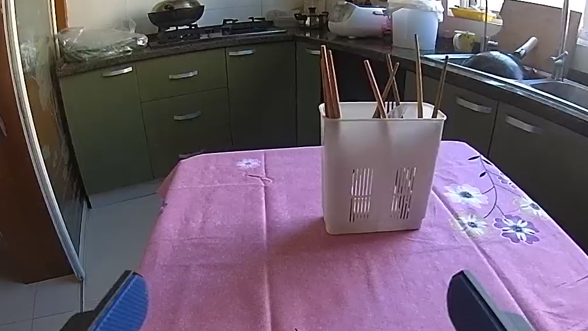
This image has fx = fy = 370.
- Confirm or deny: the white utensil holder near <377, 166> is wider than 4 inches. Yes or no?
- yes
- Depth estimate for the white utensil holder near <377, 166>, please. Report lengths in inches.
- roughly 16.5 inches
